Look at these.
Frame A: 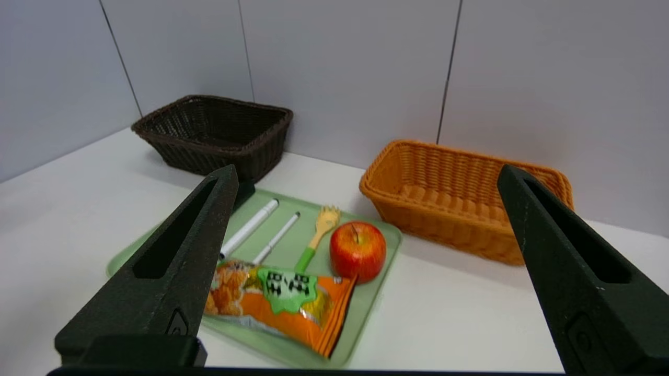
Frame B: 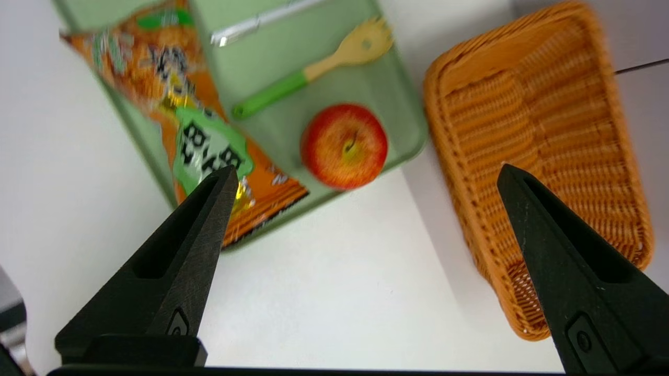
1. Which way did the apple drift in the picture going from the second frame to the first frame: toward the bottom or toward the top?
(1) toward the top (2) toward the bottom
2
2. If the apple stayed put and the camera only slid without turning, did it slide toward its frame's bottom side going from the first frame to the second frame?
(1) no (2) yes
2
